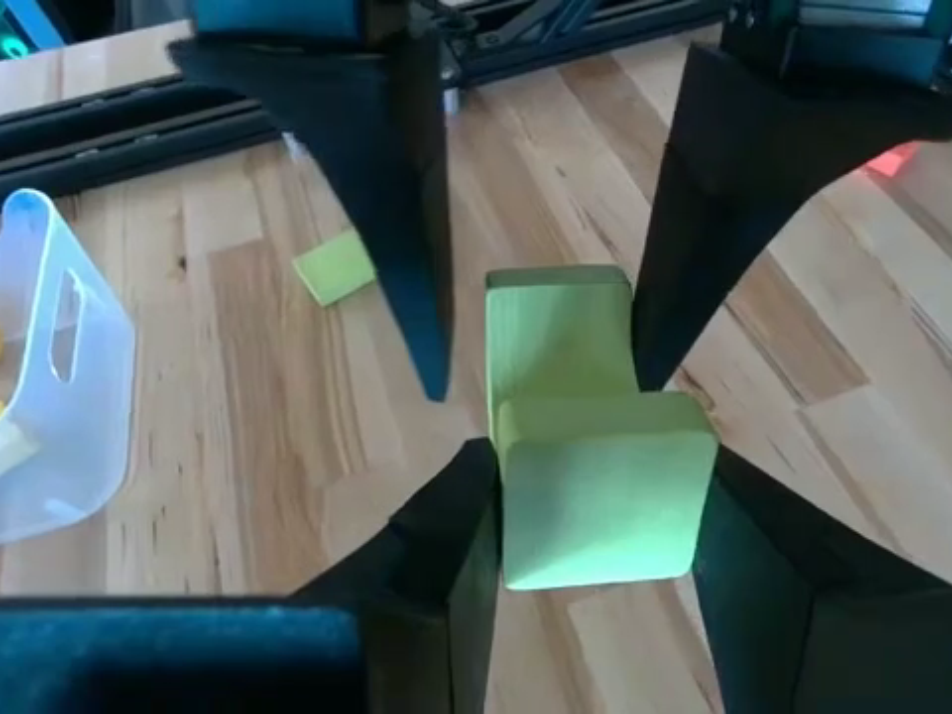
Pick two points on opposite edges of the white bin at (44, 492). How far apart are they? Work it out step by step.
Physical span ~ 15.4 cm
Edges: (15, 193), (15, 538)
Apparent span = 538 - 193 = 345 px
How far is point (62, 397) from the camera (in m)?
0.256
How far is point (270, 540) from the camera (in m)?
0.278
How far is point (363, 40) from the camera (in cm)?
8.7
